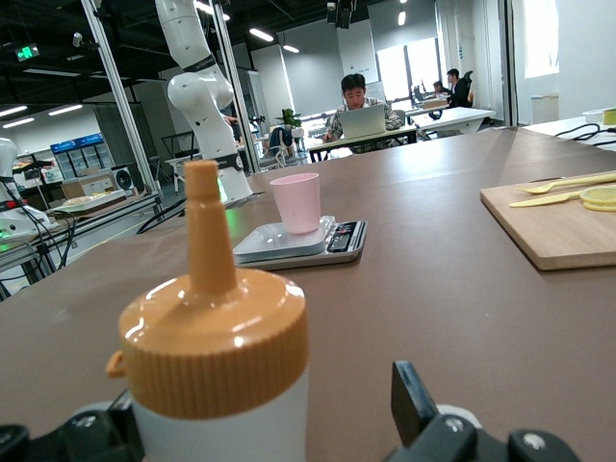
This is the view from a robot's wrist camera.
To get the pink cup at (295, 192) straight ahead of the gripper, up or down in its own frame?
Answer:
up
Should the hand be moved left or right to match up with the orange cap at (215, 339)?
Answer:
left
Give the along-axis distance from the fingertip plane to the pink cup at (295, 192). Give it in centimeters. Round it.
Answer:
approx. 39 centimeters
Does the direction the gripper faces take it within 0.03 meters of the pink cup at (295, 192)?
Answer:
no
